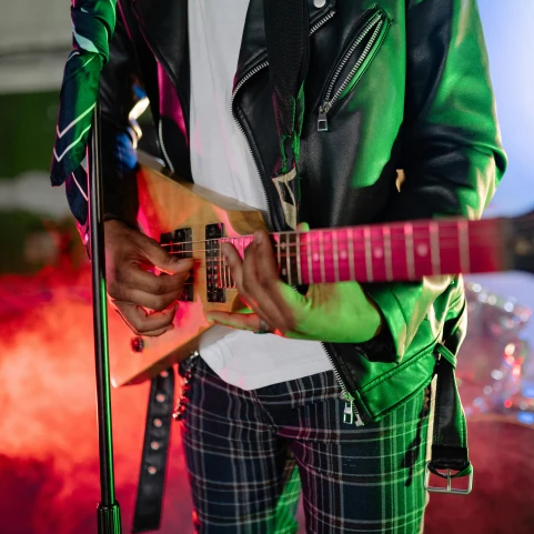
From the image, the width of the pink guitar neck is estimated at 2.6 in.
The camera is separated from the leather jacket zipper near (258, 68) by 43.6 in.
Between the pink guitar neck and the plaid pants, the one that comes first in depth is the pink guitar neck.
